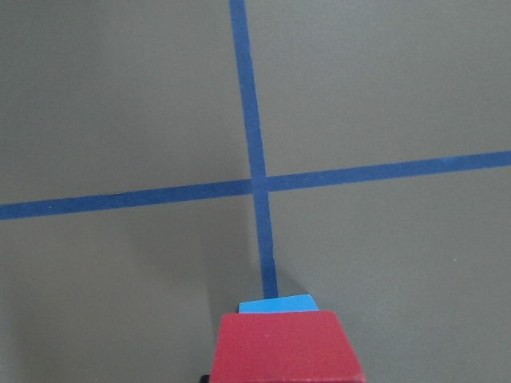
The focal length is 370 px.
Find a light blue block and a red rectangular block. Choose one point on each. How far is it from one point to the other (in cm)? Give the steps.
Light blue block: at (277, 304), depth ≈ 24.3 cm
Red rectangular block: at (284, 348), depth ≈ 14.0 cm
Difference across the image ≈ 1.5 cm
Depth difference = 24.3 - 14.0 = 10.3 cm
Straight-line distance = sqrt(difference across the image^2 + depth difference^2) = sqrt(1.5^2 + 10.3^2) = 10.4 cm
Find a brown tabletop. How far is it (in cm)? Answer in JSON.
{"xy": [119, 96], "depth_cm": 24.0}
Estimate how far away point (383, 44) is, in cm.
24.4
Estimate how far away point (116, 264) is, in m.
0.247
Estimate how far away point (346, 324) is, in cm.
25.5
